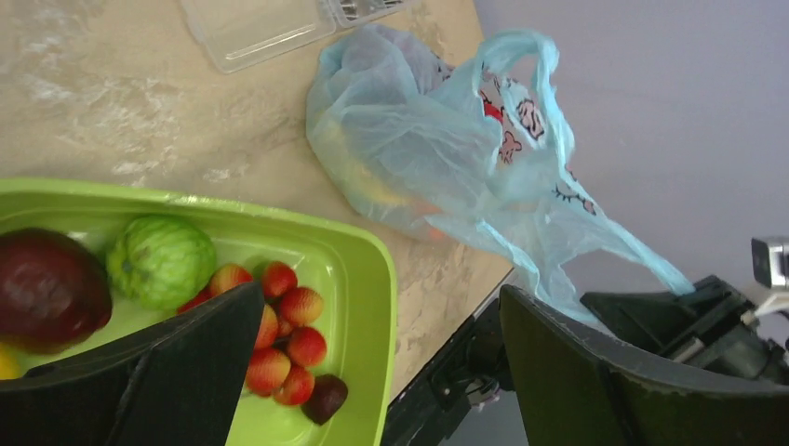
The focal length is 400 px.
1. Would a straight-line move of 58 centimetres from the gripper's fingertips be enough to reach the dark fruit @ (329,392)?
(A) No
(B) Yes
B
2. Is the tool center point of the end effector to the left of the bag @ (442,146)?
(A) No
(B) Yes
B
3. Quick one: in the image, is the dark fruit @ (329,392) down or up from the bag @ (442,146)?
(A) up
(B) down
B
